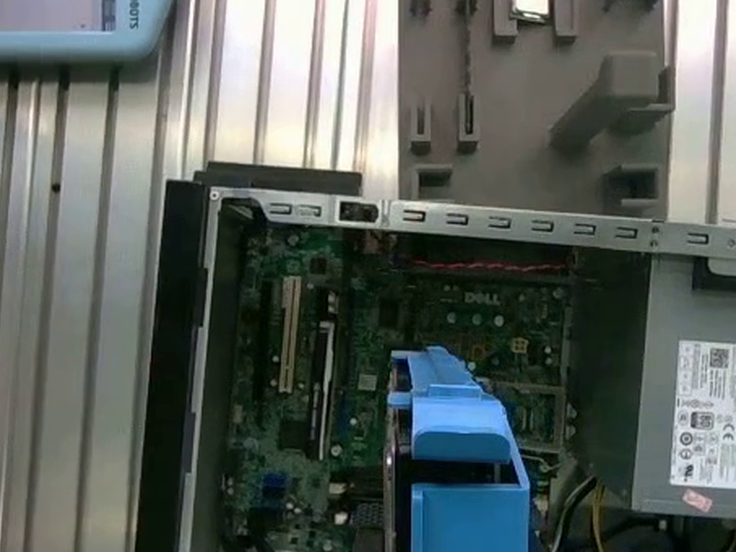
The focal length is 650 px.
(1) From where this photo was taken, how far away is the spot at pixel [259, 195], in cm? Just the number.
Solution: 33.4
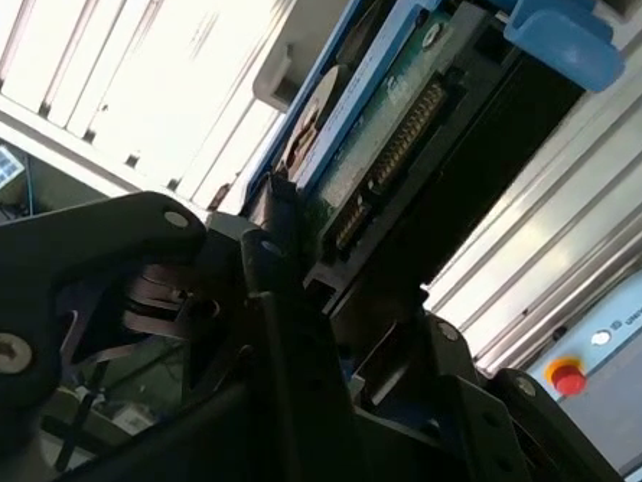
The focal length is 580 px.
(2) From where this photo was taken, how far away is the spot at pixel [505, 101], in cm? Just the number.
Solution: 10.7
